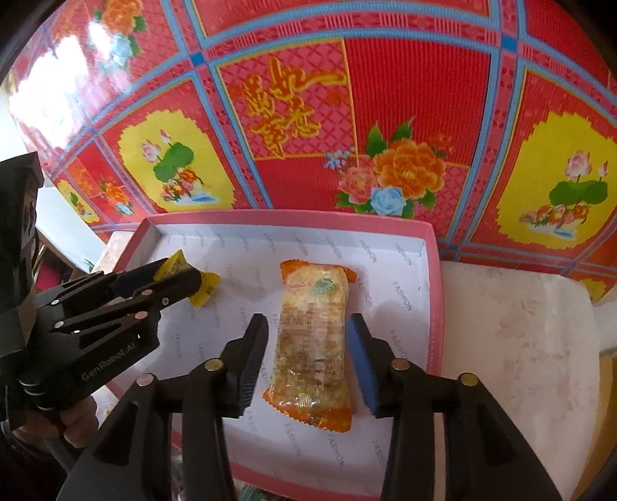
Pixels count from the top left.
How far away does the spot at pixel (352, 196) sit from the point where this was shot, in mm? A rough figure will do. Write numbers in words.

One hundred forty-five millimetres.

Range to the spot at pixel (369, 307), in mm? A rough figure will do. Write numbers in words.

One hundred fifty-one millimetres.

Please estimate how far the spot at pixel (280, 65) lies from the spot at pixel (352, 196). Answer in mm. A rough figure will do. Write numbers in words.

Ninety millimetres.

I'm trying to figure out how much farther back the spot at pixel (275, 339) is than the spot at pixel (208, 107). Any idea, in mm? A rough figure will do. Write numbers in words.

Forty-three millimetres.

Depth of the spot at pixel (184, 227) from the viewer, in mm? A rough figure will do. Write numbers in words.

Two hundred sixteen millimetres.

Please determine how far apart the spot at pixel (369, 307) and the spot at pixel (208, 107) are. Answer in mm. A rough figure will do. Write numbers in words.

One hundred sixty millimetres.

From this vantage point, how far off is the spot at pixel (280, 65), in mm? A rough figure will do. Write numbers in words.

Eighty-three millimetres.

